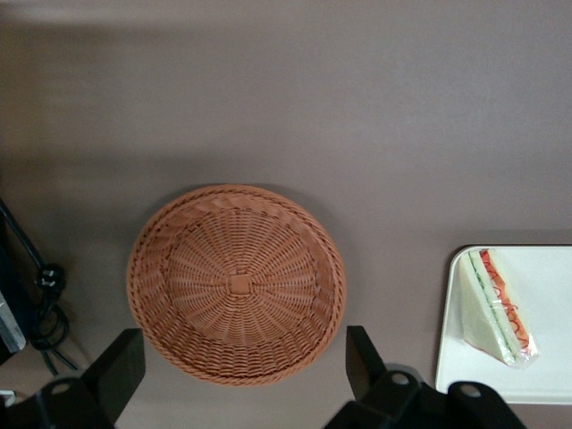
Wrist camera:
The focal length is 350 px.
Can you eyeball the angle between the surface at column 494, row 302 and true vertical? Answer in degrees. 34
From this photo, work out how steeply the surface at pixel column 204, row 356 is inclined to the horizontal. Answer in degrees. 57
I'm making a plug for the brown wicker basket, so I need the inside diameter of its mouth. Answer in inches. 10.8
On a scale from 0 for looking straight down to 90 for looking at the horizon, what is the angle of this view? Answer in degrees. 15
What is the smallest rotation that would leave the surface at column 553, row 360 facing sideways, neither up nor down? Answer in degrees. 89
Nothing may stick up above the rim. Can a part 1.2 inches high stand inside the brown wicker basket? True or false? True.
